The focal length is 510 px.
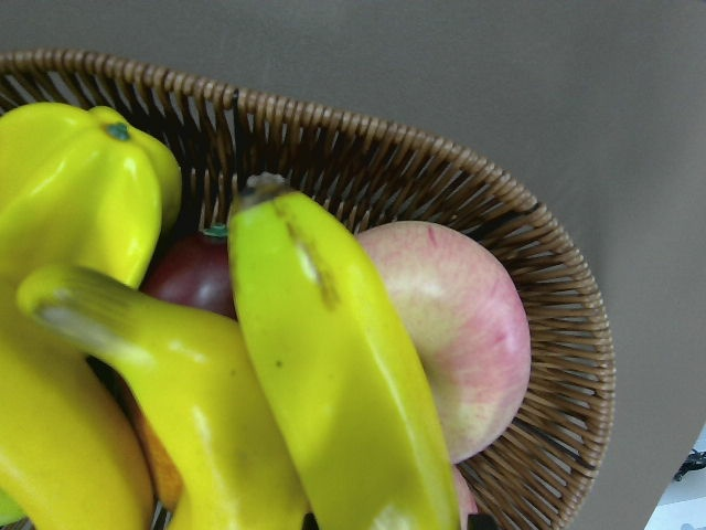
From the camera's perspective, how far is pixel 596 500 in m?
0.258

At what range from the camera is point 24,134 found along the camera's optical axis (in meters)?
0.153

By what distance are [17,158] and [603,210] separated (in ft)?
0.716

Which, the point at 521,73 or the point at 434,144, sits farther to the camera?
the point at 521,73

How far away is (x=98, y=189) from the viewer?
15.1 centimetres

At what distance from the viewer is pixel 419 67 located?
0.663 ft

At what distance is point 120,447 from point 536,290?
0.516 ft

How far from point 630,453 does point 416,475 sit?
0.616 feet

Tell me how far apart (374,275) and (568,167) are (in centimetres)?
12.9

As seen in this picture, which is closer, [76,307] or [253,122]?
[76,307]

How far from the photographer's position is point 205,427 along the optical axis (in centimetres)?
12.7

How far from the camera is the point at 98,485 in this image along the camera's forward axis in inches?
6.29

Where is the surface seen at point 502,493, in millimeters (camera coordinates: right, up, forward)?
(67, -104, 230)

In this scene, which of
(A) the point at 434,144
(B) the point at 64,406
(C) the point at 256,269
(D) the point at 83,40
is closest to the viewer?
(C) the point at 256,269

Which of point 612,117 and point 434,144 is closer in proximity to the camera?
point 434,144

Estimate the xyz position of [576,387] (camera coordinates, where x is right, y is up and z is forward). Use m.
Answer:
(0.091, -0.050, 0.207)

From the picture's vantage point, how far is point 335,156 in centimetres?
18.4

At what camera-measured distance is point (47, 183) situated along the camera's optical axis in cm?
14.5

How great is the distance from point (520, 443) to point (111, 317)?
0.180 metres

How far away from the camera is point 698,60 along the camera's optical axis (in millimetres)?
200

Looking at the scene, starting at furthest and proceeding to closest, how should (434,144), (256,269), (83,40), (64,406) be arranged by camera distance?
(83,40) → (434,144) → (64,406) → (256,269)

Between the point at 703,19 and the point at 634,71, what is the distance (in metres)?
0.031

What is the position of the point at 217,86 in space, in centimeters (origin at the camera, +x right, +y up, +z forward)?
(-4.3, 5.7, 16.3)
